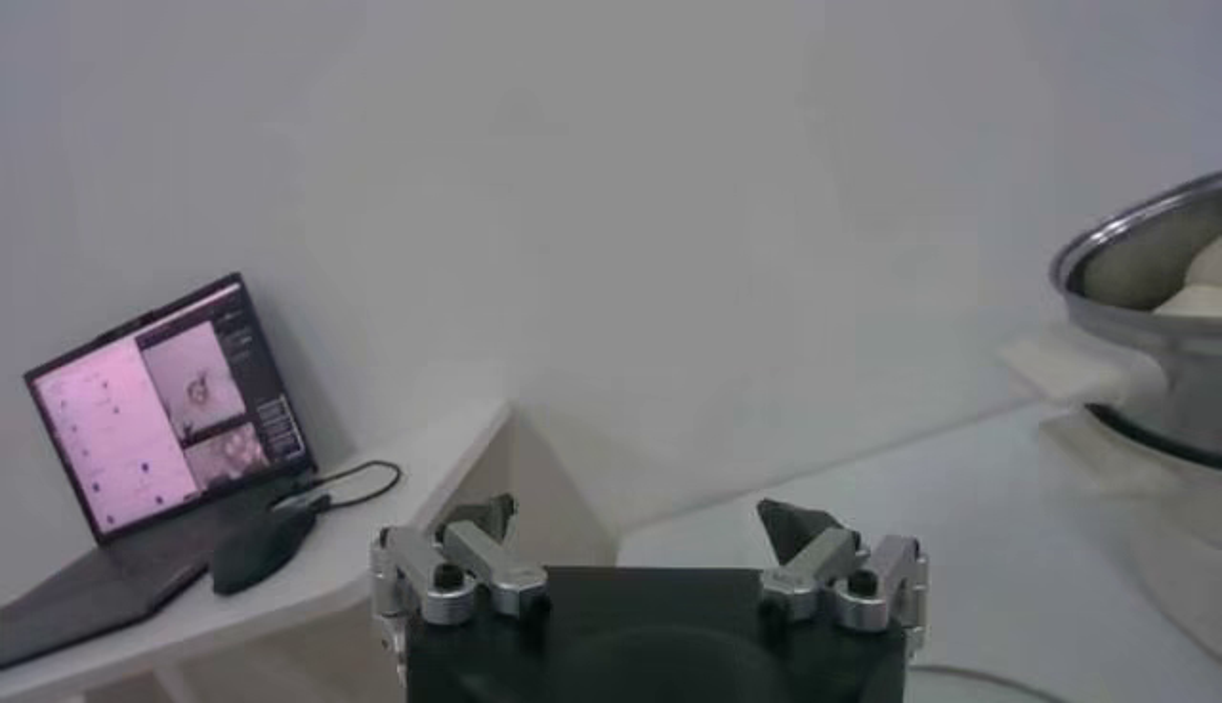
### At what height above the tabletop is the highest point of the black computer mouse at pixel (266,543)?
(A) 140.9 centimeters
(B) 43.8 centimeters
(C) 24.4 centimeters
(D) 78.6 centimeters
C

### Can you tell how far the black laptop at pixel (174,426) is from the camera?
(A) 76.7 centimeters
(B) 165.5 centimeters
A

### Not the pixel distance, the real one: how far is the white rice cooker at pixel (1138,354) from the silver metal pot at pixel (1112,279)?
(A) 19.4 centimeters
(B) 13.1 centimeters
B

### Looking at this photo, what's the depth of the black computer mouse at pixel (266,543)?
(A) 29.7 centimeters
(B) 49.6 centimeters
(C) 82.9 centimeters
B

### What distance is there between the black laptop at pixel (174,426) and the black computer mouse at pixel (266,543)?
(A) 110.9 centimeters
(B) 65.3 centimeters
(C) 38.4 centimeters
C

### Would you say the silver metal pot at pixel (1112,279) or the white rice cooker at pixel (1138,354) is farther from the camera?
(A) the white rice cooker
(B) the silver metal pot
B

